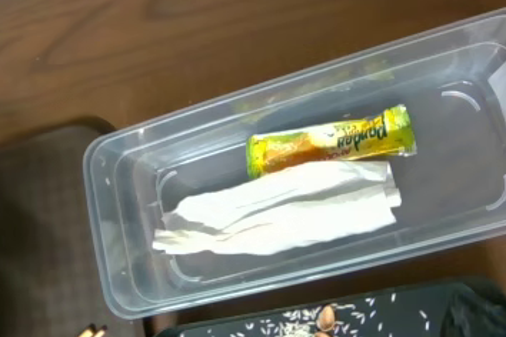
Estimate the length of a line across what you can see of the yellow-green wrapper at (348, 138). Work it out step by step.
Physical span ≈ 12.8 cm
Edges: (248, 153), (410, 129)
Span in pixels = √((410 - 248)² + (153 - 129)²) = 164 px
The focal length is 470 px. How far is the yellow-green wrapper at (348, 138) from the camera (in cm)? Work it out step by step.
Distance = focal length × physical span / span in pixels = 470 × 12.8 / 164 = 36.7 cm
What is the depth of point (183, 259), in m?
0.406
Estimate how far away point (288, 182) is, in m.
0.366
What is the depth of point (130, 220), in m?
0.393
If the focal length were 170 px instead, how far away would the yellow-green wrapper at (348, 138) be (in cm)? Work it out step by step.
Distance = focal length × physical span / span in pixels = 170 × 12.8 / 164 = 13.3 cm
